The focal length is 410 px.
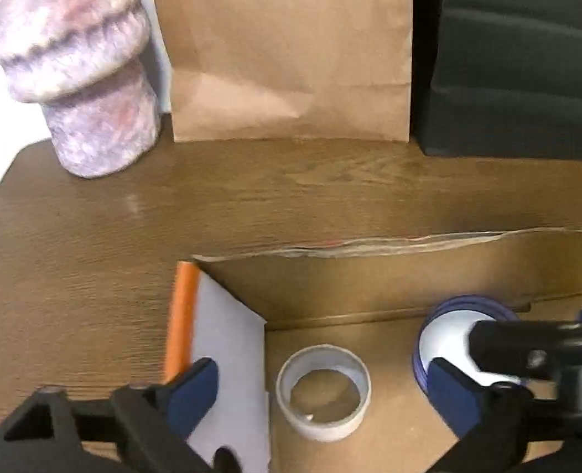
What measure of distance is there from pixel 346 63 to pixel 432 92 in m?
0.069

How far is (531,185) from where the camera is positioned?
297 mm

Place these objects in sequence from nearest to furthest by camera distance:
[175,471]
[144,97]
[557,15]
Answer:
[175,471]
[557,15]
[144,97]

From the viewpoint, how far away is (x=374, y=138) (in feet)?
1.103

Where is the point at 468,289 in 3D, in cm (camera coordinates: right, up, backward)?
(9.9, -2.9, -21.5)

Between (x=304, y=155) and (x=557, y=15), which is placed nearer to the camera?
(x=557, y=15)

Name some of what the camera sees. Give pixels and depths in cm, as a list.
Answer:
- open brown cardboard box [436,275]: 20.4 cm

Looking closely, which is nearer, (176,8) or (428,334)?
(428,334)

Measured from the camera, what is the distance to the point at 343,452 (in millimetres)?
182

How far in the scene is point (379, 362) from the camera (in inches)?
8.30

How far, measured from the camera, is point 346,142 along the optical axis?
0.341 metres

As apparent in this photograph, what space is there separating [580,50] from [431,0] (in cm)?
12.7

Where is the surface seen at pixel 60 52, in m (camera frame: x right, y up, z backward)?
(-0.164, 0.131, -0.238)

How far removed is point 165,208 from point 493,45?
27.3 cm

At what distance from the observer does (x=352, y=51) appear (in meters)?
0.288

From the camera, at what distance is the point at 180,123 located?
0.351 metres

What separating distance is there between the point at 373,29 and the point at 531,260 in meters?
0.198

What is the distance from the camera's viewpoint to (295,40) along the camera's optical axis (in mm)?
288
